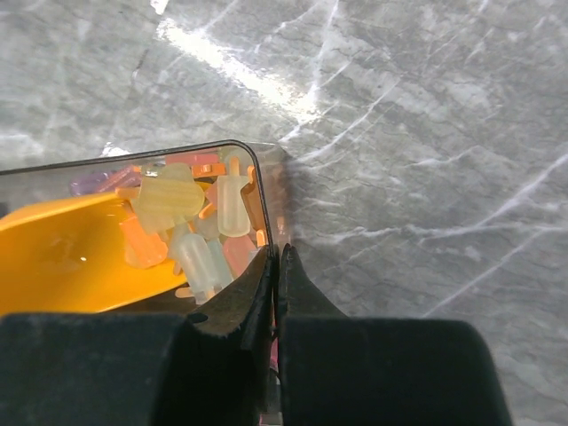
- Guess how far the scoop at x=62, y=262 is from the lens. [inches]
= 7
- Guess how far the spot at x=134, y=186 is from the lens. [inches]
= 7
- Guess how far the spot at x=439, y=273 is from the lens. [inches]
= 7
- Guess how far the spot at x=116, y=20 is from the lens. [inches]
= 7
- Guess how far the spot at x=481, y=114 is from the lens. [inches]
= 6
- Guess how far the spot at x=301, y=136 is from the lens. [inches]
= 7
